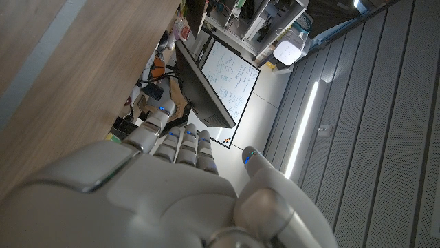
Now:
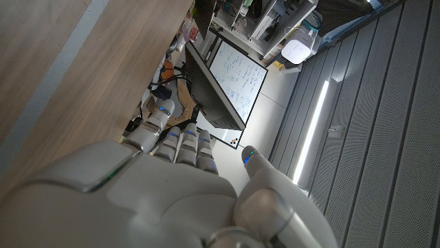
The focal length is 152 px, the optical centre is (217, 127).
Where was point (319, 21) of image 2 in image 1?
[309, 24]
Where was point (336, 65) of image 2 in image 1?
[325, 66]
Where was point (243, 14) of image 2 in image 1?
[236, 15]
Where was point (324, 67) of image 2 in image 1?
[314, 68]
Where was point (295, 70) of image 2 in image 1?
[287, 71]
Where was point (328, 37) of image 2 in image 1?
[318, 39]
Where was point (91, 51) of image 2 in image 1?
[73, 43]
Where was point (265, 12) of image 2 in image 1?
[257, 13]
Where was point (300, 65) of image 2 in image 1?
[291, 66]
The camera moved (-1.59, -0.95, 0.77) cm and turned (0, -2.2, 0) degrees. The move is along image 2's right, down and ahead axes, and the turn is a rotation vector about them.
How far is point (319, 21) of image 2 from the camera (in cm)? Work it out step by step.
Same point in image 1: (309, 24)
Lens distortion: small, but non-square pixels can throw off triangulation
Depth by eye ≈ 191.9 cm
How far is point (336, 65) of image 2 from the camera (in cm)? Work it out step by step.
Same point in image 1: (325, 66)
Lens distortion: small, but non-square pixels can throw off triangulation
Depth by eye ≈ 204.5 cm
